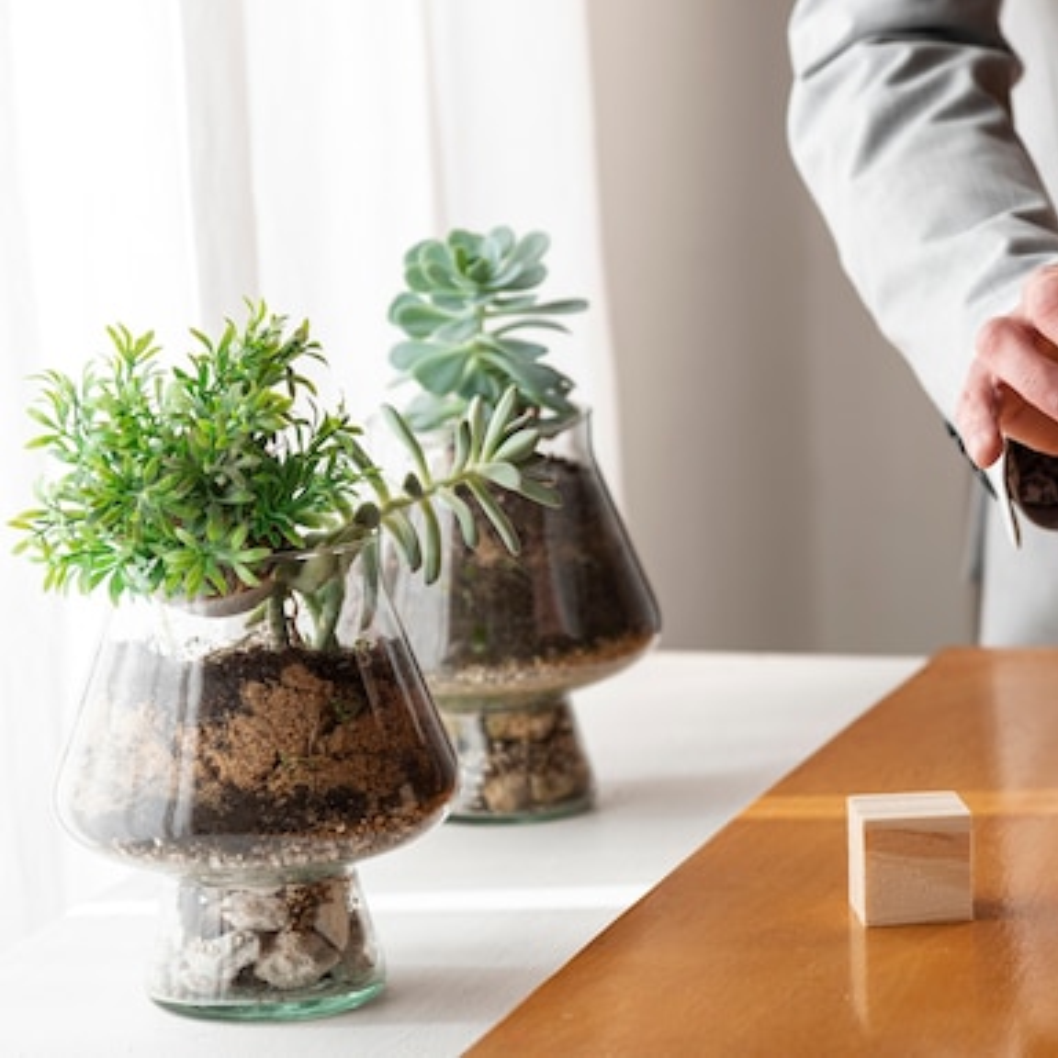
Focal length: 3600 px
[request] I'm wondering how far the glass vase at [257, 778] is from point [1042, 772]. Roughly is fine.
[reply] ~0.4 meters.
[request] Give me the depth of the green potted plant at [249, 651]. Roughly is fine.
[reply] ~1.3 meters.
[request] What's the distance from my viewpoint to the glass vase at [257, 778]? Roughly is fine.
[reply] ~1.2 meters.
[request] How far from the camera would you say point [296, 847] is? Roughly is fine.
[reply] ~1.3 meters.
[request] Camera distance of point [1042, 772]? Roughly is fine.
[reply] ~1.5 meters.
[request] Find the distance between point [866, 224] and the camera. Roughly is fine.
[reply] ~1.7 meters.
